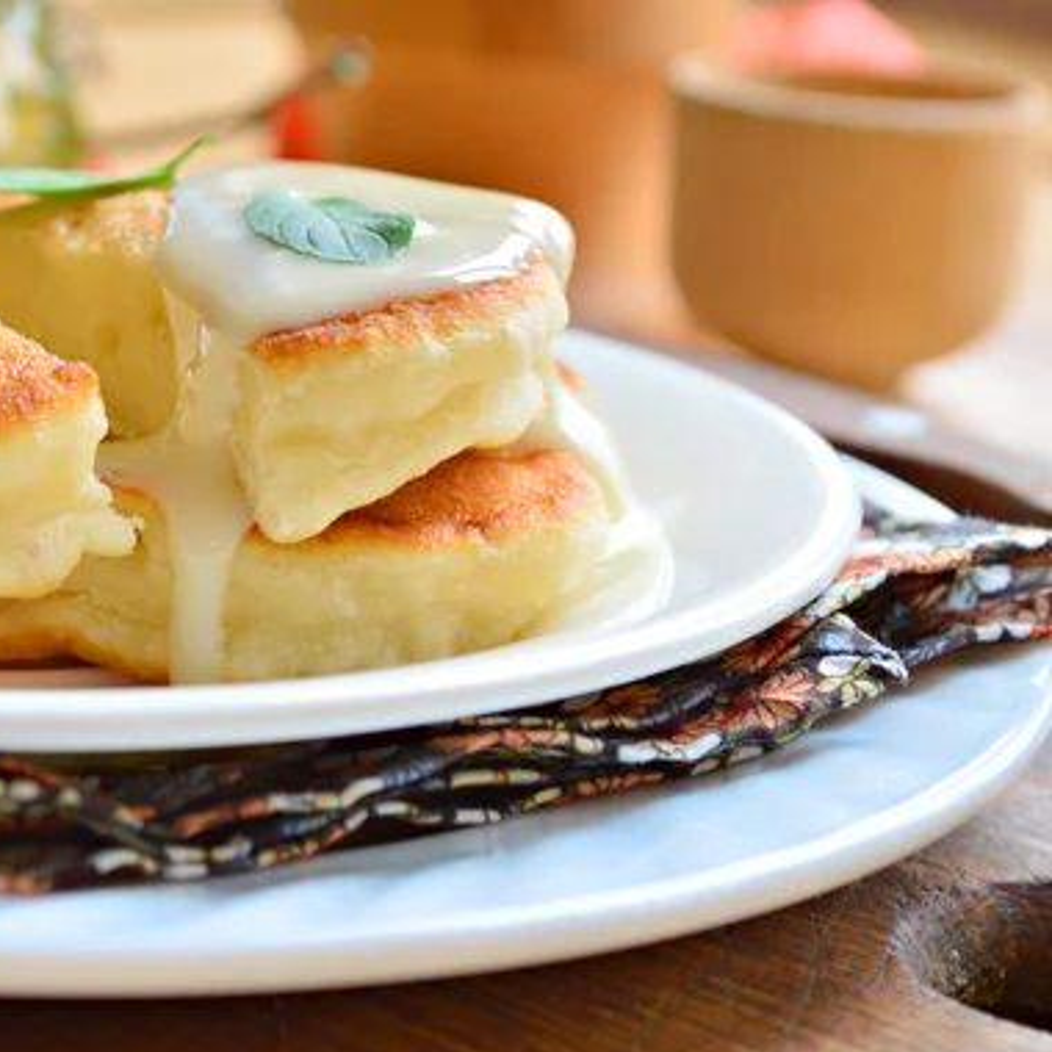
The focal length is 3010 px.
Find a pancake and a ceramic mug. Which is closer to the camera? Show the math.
Pancake: at (322, 582), depth ≈ 35.5 cm
Ceramic mug: at (851, 211), depth ≈ 56.7 cm
Compare the depths: 35.5 < 56.7
Answer: pancake
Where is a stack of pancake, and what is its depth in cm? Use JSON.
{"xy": [294, 427], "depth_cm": 35.4}
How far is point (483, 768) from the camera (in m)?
0.32
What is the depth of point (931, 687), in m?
0.36
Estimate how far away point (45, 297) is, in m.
0.40
